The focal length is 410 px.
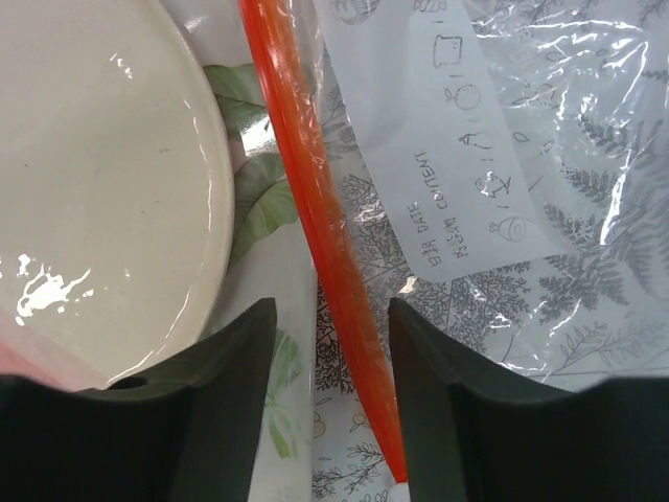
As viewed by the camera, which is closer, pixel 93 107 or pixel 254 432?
pixel 254 432

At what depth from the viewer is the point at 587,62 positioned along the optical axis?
0.16 meters

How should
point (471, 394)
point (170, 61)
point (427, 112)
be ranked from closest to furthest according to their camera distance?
point (471, 394), point (170, 61), point (427, 112)

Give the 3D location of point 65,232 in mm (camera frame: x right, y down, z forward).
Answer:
(-105, -9, 159)

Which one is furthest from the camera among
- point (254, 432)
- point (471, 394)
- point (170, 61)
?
point (170, 61)

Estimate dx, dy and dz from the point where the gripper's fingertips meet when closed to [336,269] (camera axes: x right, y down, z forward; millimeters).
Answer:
(2, -14, 12)

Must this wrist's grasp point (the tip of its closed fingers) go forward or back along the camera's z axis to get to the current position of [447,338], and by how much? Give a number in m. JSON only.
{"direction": "back", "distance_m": 0.044}

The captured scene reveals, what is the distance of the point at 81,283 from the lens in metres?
0.16

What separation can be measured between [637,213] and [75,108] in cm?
23.0

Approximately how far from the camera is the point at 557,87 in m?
0.16

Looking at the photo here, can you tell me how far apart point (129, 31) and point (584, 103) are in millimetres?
177

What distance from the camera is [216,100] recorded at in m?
0.16

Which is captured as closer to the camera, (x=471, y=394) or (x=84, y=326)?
(x=471, y=394)

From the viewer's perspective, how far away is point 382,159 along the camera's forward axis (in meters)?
0.17

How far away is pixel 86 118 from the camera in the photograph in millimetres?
150

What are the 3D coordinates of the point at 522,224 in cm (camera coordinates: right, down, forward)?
(8.1, -1.3, 17.7)

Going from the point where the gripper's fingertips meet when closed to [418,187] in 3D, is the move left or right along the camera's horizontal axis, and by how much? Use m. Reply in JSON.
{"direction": "right", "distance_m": 0.037}

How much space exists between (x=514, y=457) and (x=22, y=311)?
0.620 feet

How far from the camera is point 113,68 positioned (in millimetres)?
146

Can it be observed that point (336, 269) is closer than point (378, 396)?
Yes

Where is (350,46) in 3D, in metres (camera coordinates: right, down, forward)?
(0.006, -0.080, 0.156)

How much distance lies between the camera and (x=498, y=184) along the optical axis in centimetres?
17.3

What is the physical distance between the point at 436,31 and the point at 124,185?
0.439ft

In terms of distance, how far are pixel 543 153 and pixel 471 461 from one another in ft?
0.48

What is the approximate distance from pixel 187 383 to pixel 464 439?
4.8cm

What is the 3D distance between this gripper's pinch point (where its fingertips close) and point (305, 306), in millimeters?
28

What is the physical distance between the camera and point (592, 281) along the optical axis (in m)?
0.18
